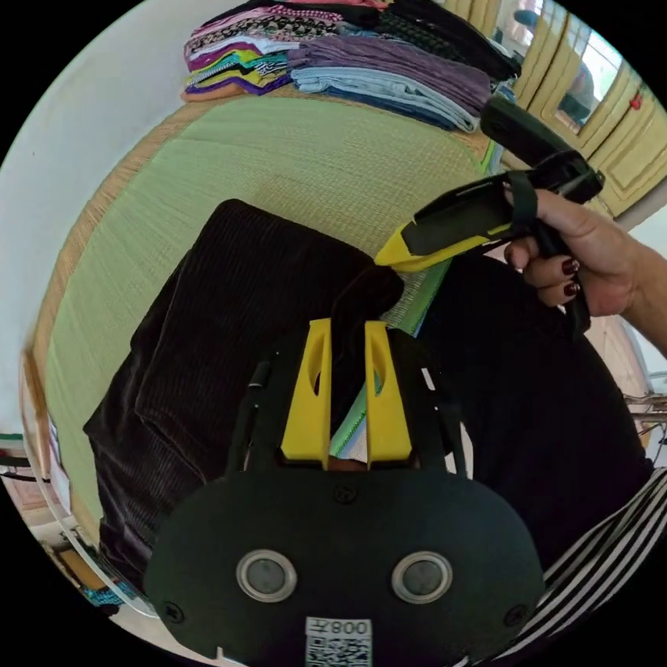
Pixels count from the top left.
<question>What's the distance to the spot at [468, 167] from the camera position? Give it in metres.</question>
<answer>Around 0.303 m.</answer>
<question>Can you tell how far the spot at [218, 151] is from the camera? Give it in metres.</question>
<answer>Around 0.352 m.</answer>
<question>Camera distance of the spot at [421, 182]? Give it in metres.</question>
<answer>Around 0.304 m.</answer>
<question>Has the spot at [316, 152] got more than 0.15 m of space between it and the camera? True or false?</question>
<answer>True.</answer>
